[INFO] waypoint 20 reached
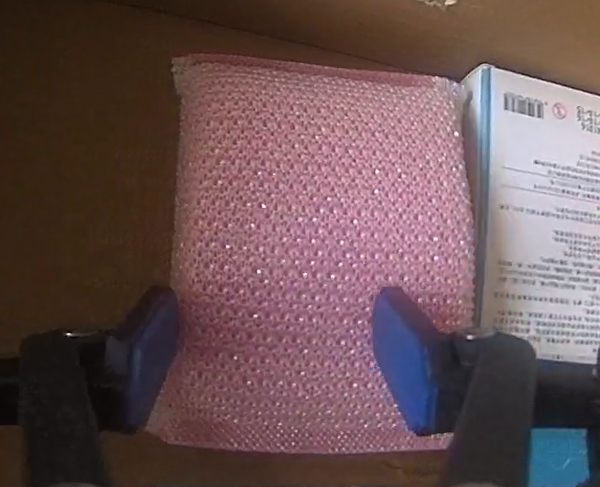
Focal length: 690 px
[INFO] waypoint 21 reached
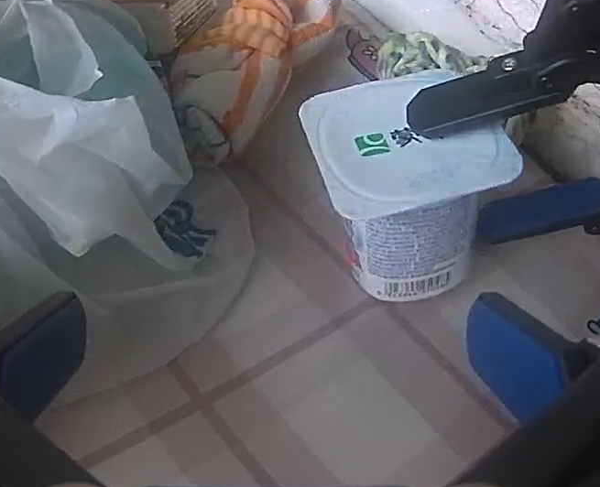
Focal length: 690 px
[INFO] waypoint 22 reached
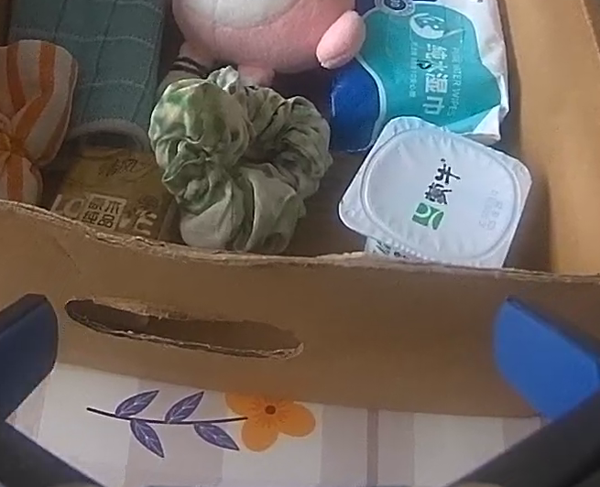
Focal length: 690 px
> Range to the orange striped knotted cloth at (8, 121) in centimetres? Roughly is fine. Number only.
28
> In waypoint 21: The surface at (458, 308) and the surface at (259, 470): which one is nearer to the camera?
surface at (259, 470)
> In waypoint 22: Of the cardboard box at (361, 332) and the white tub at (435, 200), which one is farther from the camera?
white tub
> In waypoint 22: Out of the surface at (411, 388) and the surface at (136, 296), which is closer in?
surface at (136, 296)
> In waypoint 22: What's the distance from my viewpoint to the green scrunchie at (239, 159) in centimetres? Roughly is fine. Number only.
29
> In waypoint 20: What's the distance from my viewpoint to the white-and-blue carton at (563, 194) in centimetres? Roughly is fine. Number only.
21
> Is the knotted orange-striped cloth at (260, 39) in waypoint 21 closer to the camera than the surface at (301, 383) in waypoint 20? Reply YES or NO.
NO
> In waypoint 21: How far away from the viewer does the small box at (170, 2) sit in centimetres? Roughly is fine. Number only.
29
